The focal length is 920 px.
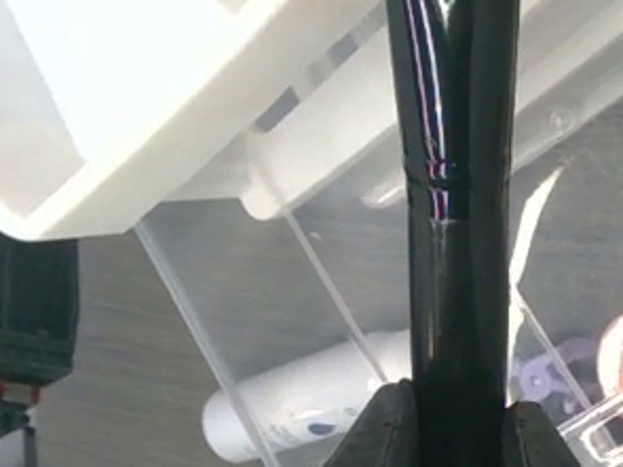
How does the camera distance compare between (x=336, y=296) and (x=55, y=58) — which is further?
(x=336, y=296)

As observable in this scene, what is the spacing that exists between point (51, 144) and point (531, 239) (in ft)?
0.727

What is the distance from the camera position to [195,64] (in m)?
0.220

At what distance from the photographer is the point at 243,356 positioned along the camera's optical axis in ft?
1.785

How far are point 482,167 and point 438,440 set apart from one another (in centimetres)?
3.8

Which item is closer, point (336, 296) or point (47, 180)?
point (47, 180)

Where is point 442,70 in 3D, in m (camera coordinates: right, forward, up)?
(0.016, 0.107, 0.019)

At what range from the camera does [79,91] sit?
0.275 meters

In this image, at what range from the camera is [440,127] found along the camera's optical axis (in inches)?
4.34

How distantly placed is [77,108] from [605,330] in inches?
9.36

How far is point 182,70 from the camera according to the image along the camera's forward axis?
223 mm

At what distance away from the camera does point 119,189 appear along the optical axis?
0.839 ft

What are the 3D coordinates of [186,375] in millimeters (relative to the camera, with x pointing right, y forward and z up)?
(-74, 581, -88)

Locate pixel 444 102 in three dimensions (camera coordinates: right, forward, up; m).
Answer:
(0.016, 0.109, 0.015)

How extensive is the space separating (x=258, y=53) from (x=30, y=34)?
0.096 meters

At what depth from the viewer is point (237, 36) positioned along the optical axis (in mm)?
210

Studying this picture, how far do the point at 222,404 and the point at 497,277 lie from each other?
40.2 centimetres

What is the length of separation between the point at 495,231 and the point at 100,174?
15.0 centimetres

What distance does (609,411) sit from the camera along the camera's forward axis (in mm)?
370

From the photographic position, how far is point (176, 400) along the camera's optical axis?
0.590m
